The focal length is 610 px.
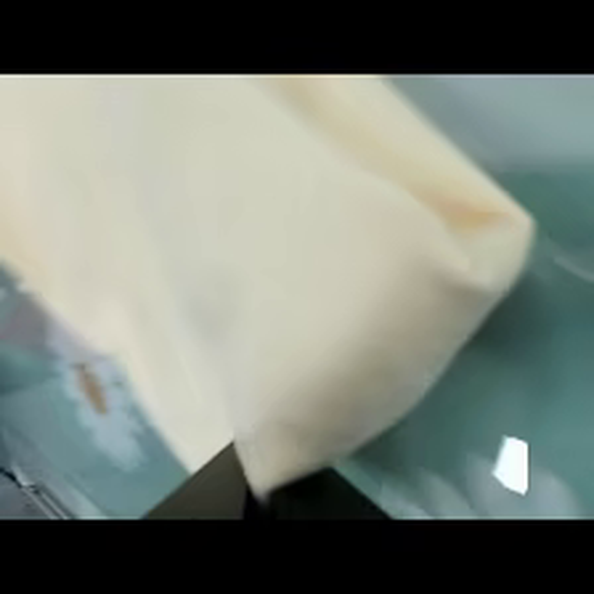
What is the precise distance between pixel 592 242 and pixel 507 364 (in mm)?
40

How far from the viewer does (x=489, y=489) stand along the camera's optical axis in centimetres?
18.1

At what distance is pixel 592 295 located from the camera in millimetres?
137

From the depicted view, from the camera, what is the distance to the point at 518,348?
0.512 feet

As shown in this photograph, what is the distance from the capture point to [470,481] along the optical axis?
0.609ft

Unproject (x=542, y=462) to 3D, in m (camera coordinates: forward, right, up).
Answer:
(0.162, 0.076, -0.035)

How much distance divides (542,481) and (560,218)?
72 millimetres

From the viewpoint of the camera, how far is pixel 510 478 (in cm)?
17.3

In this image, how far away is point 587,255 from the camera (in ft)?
0.44

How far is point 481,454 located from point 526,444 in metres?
0.02

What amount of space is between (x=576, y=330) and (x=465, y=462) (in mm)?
59

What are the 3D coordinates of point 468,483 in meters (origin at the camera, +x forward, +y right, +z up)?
(0.187, 0.064, -0.047)

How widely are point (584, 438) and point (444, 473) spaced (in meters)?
0.05

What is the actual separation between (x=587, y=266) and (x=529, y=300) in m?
0.02

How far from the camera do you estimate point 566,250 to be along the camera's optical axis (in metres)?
0.14

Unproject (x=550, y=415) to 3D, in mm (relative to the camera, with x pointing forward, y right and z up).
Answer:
(156, 75, -22)

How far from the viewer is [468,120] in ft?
0.48

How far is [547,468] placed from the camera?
0.531 ft
